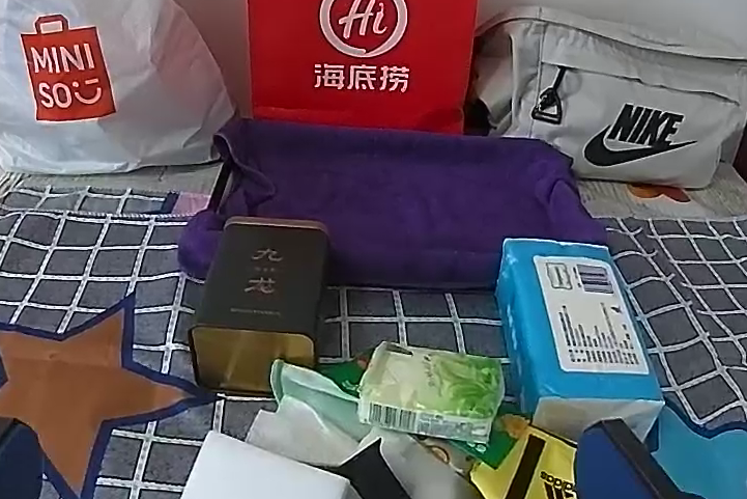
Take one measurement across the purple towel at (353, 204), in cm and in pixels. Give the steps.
Physical size ≈ 34.6 cm
Endpoints: (218, 198), (590, 216)
Apparent size = sqrt((590 - 218)^2 + (216 - 198)^2) = 372 px
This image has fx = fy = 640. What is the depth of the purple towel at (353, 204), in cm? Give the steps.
Distance = focal length * physical size / apparent size = 640 * 34.6 / 372 = 59.5 cm
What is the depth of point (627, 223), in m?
0.598
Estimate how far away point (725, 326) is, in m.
0.471
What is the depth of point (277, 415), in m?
0.374
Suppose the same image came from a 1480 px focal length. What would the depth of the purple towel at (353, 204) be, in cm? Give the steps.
Distance = focal length * physical size / apparent size = 1480 * 34.6 / 372 = 137.7 cm
